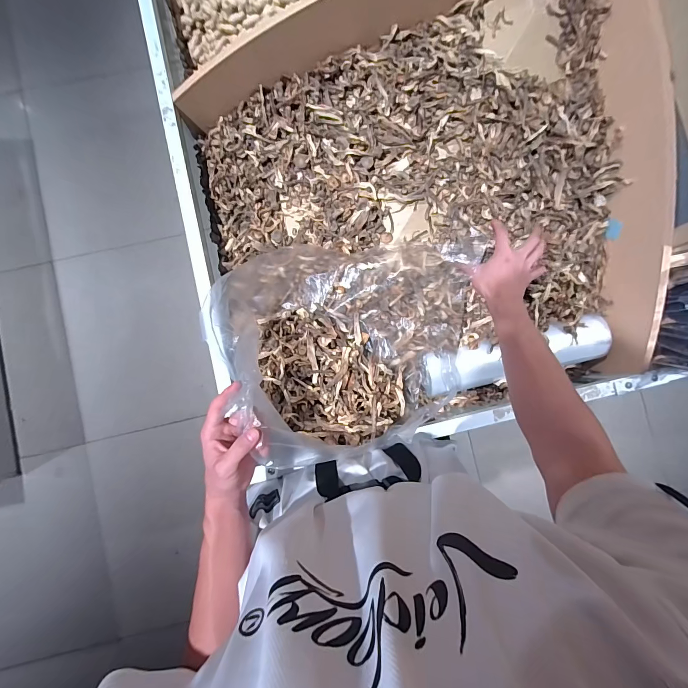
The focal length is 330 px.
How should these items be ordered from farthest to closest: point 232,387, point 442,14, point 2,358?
point 2,358 → point 442,14 → point 232,387

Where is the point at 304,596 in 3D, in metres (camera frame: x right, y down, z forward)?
(-0.029, 0.182, 0.235)

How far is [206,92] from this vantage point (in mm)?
652

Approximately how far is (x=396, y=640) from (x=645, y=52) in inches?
32.36

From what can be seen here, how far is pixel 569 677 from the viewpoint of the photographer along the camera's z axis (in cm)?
14.6

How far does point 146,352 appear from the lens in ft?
5.371

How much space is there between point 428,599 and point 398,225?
0.539m

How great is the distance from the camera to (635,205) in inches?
22.09

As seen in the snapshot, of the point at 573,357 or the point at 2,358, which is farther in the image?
the point at 2,358

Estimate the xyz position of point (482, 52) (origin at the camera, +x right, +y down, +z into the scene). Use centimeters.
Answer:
(23.0, -48.3, 54.3)

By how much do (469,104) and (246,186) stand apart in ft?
1.439

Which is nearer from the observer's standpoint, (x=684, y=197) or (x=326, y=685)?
(x=326, y=685)

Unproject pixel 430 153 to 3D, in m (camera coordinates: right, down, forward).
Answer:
(0.151, -0.333, 0.573)

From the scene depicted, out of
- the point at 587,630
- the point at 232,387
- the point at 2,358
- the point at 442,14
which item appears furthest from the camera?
the point at 2,358

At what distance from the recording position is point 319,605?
0.763 feet

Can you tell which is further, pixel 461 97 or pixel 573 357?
pixel 573 357

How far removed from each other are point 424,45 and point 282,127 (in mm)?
281

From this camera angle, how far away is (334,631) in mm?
213

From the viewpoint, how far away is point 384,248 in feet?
1.962

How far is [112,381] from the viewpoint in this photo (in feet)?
5.170

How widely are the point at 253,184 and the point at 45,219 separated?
1.685 m

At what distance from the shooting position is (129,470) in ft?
5.687

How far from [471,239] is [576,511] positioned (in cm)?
44.4
